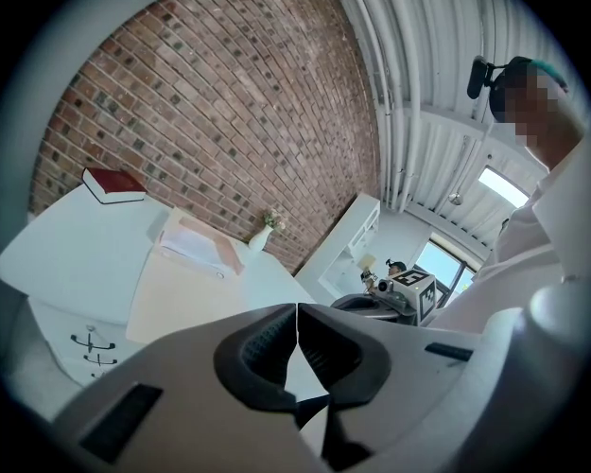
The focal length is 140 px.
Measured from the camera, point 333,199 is 1517 mm away.
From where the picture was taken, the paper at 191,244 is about 501 mm away.
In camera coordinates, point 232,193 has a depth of 800 mm.
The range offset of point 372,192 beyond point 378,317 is 2006 mm.
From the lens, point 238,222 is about 935 mm away.
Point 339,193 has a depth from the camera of 1543 mm.
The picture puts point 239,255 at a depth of 600 mm.
